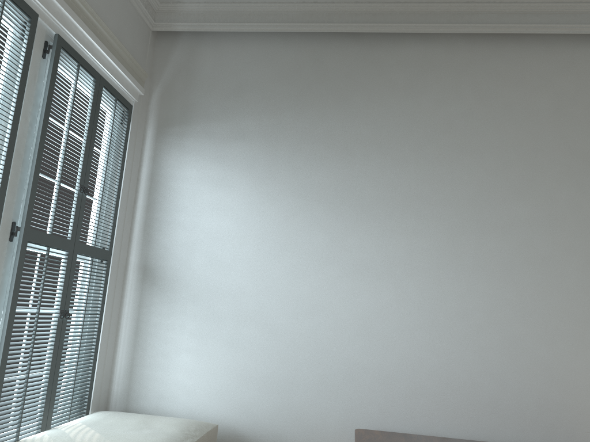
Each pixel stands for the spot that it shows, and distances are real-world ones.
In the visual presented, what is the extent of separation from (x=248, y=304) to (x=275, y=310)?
0.60ft

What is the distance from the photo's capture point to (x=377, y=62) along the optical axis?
3458 mm

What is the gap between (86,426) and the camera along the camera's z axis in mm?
2574

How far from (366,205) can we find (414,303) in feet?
2.23

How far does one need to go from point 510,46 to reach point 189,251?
2513mm

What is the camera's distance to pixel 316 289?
3215 millimetres

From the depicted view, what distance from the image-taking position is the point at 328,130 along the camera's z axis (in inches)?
134

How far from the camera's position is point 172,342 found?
325 cm

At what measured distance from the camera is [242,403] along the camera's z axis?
3132mm

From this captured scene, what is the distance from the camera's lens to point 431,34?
3451mm

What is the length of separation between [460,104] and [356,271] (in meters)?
1.29

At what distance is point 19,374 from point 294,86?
7.74 feet

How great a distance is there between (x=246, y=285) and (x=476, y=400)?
1533mm

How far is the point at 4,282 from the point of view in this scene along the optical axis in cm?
229

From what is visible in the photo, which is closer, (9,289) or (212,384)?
(9,289)

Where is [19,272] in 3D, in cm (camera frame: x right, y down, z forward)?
(-124, 23, 230)

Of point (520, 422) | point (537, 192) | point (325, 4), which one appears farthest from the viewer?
point (325, 4)

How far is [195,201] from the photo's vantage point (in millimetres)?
3416

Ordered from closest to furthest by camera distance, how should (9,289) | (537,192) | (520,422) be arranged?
(9,289) < (520,422) < (537,192)

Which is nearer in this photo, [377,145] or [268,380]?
[268,380]

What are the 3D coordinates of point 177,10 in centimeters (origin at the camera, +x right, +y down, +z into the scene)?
(-82, -147, 356)

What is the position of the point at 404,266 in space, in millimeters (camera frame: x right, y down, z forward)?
(683, 281, 3179)
